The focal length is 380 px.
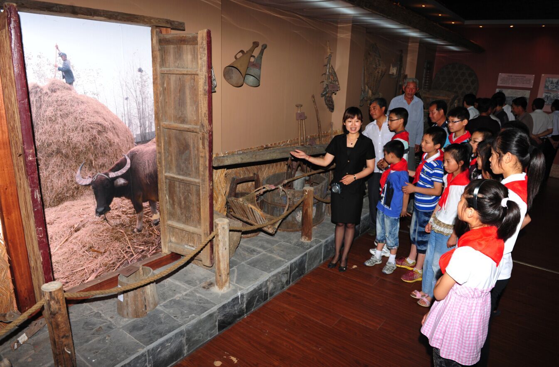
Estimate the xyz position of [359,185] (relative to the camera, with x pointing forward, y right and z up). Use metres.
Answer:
(4.82, 1.01, -0.02)

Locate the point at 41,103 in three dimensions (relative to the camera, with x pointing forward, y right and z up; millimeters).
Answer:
(3582, -2235, 753)

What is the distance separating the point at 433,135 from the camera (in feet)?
14.5

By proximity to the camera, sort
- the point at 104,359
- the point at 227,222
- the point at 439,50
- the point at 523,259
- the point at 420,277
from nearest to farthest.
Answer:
the point at 104,359, the point at 227,222, the point at 420,277, the point at 523,259, the point at 439,50

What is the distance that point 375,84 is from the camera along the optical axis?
30.7ft

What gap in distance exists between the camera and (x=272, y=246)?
18.0ft

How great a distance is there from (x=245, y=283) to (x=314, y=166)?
3854mm

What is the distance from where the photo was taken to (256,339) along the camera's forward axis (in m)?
3.96

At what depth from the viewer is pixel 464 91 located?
1326cm

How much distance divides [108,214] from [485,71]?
42.5 feet

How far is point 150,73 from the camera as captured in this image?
179 inches

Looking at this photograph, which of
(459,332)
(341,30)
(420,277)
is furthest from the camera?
(341,30)

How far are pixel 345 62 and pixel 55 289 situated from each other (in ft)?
22.7

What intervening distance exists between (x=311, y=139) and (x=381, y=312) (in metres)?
4.18

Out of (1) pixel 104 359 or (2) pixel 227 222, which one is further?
(2) pixel 227 222

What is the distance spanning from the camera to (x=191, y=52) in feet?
13.4

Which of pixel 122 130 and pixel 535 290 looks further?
pixel 535 290

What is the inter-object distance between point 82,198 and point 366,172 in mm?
3239

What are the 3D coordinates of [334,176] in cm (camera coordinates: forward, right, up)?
(492, 71, 9)

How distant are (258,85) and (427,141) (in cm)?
307

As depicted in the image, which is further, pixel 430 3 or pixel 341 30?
pixel 430 3

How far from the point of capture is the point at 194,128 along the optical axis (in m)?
4.25

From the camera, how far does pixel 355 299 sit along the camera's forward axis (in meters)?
4.73
